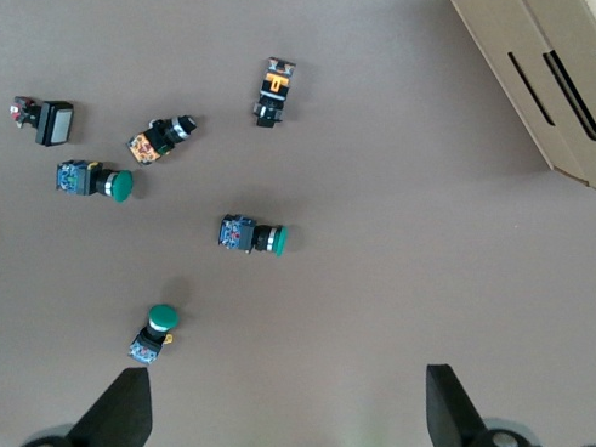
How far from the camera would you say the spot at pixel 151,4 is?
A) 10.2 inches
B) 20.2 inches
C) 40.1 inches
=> B
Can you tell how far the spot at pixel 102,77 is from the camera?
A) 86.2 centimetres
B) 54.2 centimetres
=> B
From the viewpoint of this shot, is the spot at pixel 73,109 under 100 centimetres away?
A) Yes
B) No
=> A
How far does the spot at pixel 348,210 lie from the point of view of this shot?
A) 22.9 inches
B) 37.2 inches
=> A
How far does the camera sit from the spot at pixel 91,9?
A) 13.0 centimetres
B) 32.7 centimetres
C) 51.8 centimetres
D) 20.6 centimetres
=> C
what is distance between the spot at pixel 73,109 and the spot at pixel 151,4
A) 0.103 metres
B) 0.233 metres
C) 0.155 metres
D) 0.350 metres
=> C
